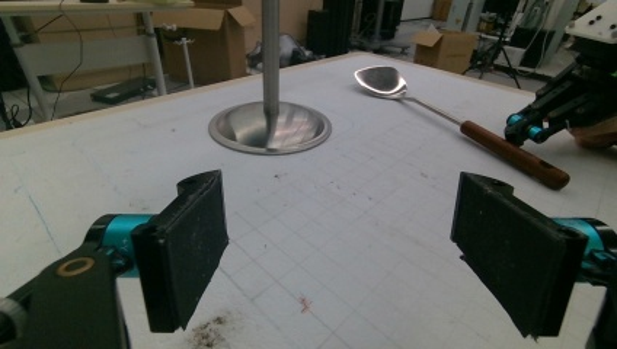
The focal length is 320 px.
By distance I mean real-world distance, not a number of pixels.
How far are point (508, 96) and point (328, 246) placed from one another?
1.622 ft

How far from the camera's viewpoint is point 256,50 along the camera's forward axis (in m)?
2.66

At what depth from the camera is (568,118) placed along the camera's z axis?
12.96 inches

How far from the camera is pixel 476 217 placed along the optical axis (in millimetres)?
88

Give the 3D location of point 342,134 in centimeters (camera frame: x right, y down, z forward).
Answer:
(4.2, -4.9, 38.8)

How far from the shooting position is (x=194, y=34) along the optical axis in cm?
212.3

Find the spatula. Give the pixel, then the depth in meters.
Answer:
[466,130], 0.385 meters

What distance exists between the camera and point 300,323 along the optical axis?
182 millimetres

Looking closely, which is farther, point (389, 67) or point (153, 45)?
point (153, 45)

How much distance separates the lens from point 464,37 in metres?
2.65

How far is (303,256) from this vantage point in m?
0.22

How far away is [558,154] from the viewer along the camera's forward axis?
37.8 cm

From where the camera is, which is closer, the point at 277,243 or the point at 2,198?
the point at 277,243

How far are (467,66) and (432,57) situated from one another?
40.9 cm

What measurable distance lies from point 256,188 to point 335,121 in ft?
0.57

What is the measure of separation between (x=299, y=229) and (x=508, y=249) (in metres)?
0.18

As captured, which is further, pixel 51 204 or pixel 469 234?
pixel 51 204

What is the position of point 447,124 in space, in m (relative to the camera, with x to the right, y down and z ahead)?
(0.190, -0.069, 0.432)
